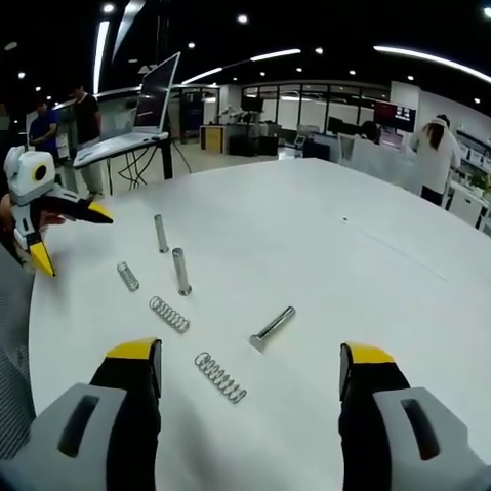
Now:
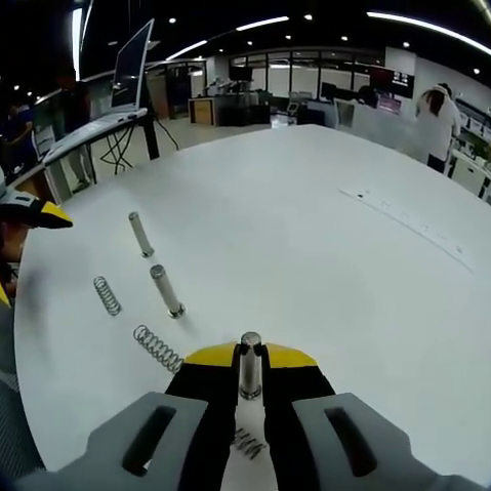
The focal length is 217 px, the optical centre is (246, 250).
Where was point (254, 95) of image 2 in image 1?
[264, 126]
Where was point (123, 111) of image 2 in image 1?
[146, 132]
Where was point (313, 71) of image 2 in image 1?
[321, 104]
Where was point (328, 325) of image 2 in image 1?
[308, 308]
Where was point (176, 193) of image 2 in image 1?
[190, 207]
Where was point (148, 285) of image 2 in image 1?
[164, 271]
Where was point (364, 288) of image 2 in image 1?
[341, 285]
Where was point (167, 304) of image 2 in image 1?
[179, 284]
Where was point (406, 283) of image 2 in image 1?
[380, 285]
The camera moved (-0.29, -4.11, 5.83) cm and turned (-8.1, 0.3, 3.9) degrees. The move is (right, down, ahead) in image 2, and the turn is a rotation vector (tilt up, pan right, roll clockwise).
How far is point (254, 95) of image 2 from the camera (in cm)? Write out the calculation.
Same point in image 1: (264, 126)
Lens distortion: too large to triangulate
Depth by eye ≈ 407.3 cm
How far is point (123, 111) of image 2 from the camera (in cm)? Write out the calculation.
Same point in image 1: (146, 132)
Lens distortion: too large to triangulate
Depth by eye ≈ 42.8 cm
